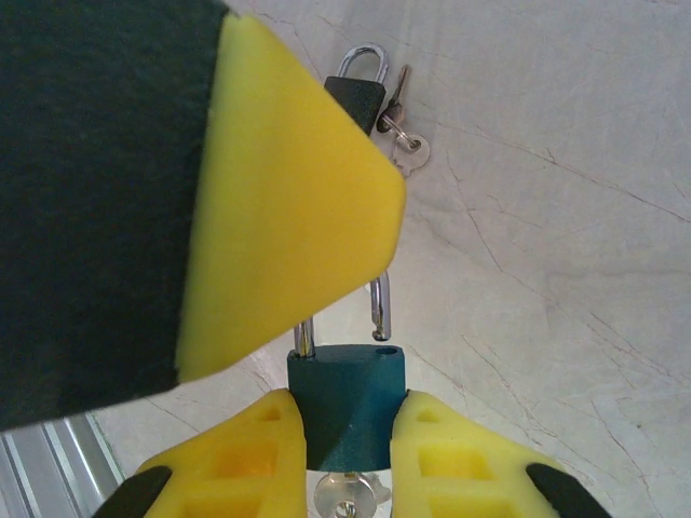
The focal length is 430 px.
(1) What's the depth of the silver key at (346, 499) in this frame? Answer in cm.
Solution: 8.9cm
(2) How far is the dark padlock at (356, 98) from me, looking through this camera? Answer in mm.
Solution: 205mm
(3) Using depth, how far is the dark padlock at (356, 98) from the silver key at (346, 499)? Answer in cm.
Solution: 17.4cm
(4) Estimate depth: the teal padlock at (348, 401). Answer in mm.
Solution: 82mm
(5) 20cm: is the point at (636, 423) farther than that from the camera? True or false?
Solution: False
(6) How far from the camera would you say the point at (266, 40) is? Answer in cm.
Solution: 3.8cm
